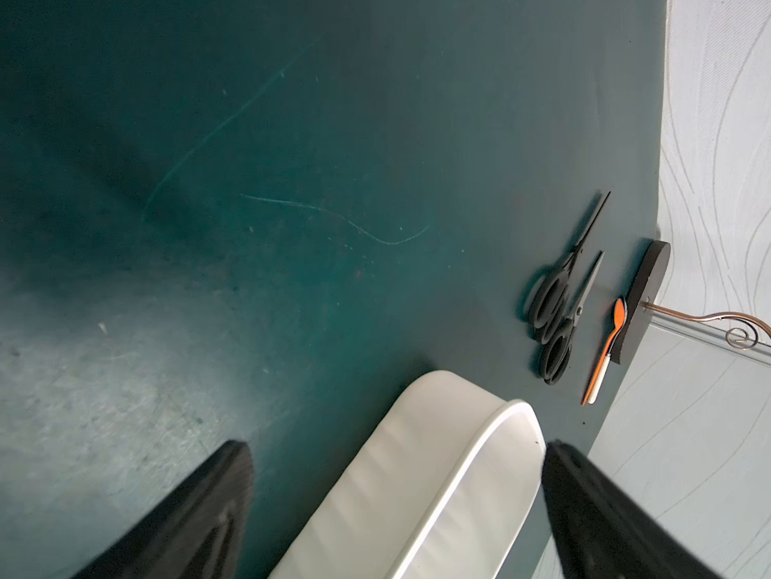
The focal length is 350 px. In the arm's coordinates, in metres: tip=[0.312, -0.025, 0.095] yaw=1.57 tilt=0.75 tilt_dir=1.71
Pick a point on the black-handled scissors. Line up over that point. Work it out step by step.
Black-handled scissors: at (556, 351)
Spot straight below the gripper: (269, 334)
Gap right in the image ≈ 0.319 m
Gap up in the image ≈ -0.150 m
Image right, in the arm's axes = (cos(yaw), sin(yaw)) = (cos(1.57), sin(1.57)) = (0.001, 1.000)
Image up, in the arm's axes = (-sin(yaw), cos(yaw)) = (-1.000, 0.001)
Move = gap right × image right + gap up × image up = 0.319 × (0.001, 1.000) + (-0.150) × (-1.000, 0.001) = (0.150, 0.319) m
Goal = tip + move = (0.312, -0.025) + (0.150, 0.319) = (0.462, 0.294) m
Length of the move = √(0.150² + 0.319²) = 0.353 m
Lined up before moving (within 0.02 m)? 0.353 ≥ 0.02, so no
